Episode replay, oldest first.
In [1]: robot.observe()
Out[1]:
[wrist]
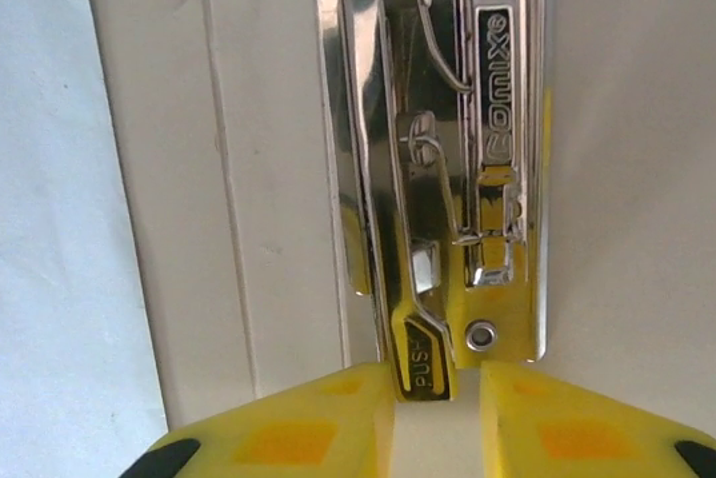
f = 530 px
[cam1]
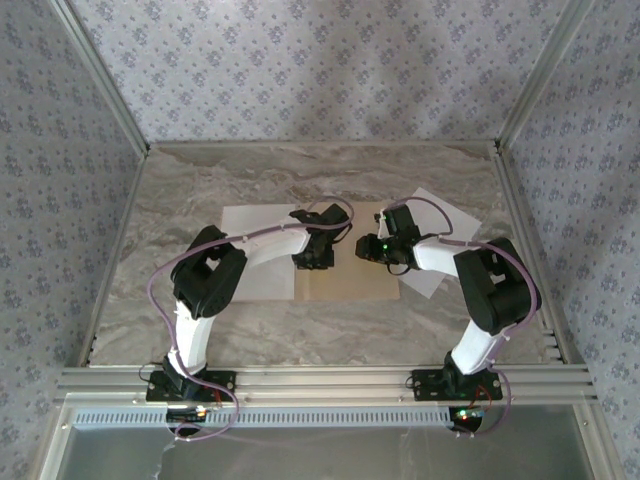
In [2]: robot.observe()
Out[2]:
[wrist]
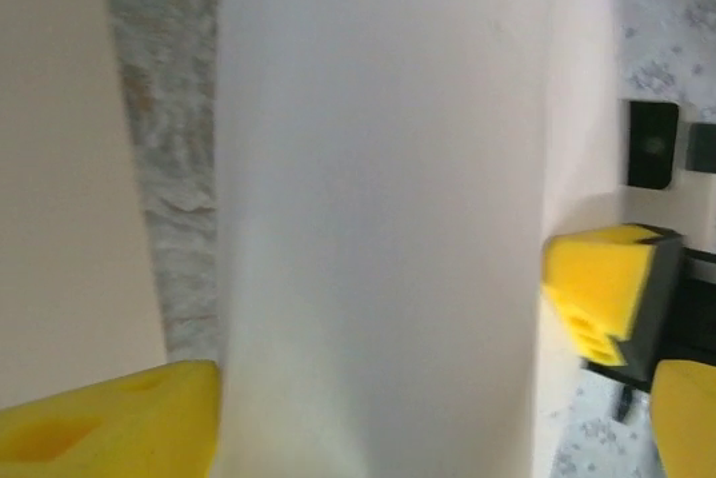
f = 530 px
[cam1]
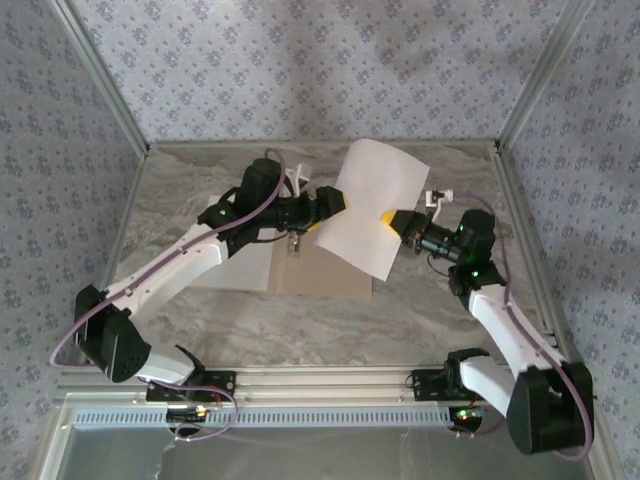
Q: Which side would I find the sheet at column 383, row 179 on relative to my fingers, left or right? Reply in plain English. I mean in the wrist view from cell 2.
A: For the sheet at column 383, row 179, it's left.
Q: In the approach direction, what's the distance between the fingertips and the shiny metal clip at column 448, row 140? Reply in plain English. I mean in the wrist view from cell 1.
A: Roughly 0.3 inches.
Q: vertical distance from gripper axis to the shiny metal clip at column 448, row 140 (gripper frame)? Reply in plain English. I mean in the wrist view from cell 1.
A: A correction of 1.7 inches up.
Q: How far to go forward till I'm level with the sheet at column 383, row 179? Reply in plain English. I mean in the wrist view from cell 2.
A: 0.9 inches in the pointing direction.
